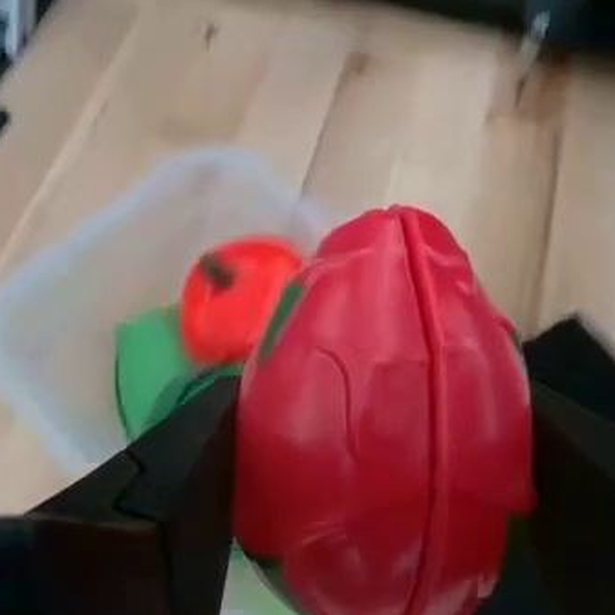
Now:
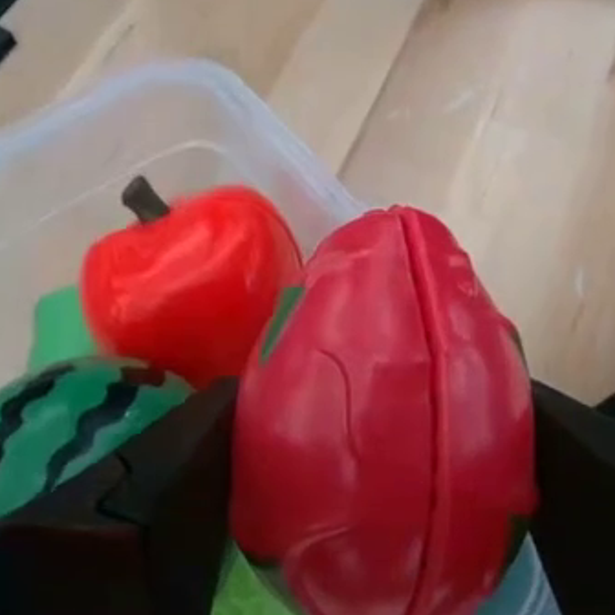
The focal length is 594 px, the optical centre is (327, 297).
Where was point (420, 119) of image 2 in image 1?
[350, 165]
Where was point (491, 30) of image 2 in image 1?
[396, 91]
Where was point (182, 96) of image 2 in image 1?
[160, 157]
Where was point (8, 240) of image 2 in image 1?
[34, 285]
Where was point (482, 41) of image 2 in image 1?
[390, 100]
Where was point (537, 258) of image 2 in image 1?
hidden
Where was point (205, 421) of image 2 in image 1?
on the gripper
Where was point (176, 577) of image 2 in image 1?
on the gripper
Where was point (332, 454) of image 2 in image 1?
moved
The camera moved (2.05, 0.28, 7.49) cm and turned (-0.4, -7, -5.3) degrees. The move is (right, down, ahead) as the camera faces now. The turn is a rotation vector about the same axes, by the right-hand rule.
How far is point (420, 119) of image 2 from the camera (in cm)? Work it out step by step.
In image 1: (350, 165)
Lens distortion: small
Corrected for the turn = (350, 165) rotated by (0.4, 7, 5.3) degrees = (436, 165)
Disparity in y = 165 - 119 = 46 px
Pixels from centre = 165 - 297 = -132 px
Depth = (focal length * move down - pixels from centre * move ahead) / disparity = (594 * 0.28 - (-132) * 7.49) / 46 = (166.32 - (-988.68)) / 46 = 1155 / 46 = 25.1 cm
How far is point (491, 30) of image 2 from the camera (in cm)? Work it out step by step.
In image 1: (396, 91)
Lens distortion: small
Corrected for the turn = (396, 91) rotated by (0.4, 7, 5.3) degrees = (491, 92)
Disparity in y = 92 - 30 = 62 px
Pixels from centre = 92 - 297 = -205 px
Depth = (focal length * move down - pixels from centre * move ahead) / disparity = (594 * 0.28 - (-205) * 7.49) / 62 = (166.32 - (-1535.45)) / 62 = 1701.77 / 62 = 27.4 cm
